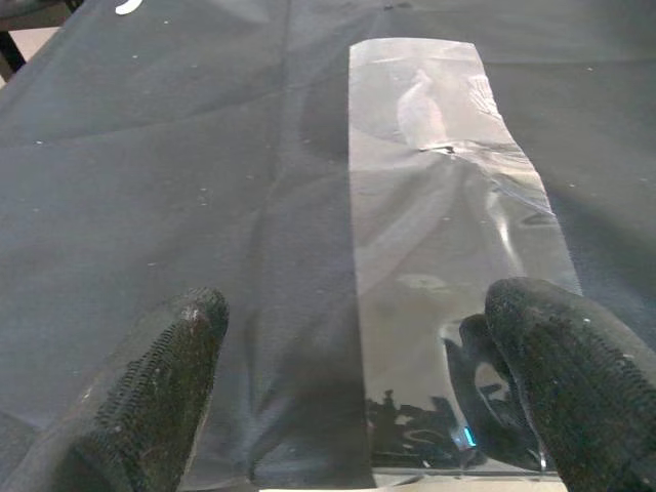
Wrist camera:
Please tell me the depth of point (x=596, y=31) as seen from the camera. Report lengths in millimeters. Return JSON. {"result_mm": 200}
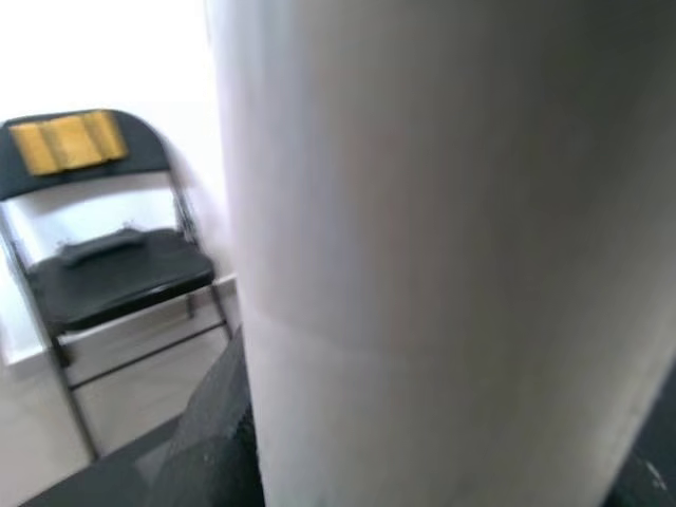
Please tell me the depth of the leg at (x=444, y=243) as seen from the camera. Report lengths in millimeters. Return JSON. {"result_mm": 50}
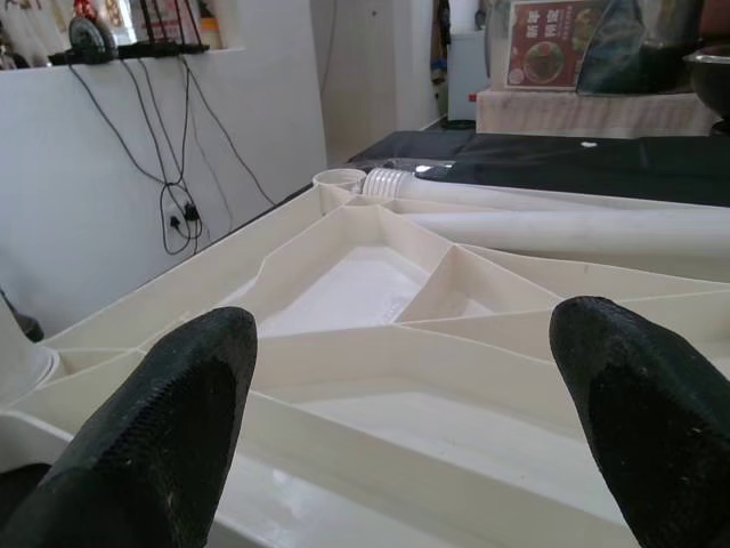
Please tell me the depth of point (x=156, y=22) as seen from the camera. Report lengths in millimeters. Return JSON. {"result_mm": 1318}
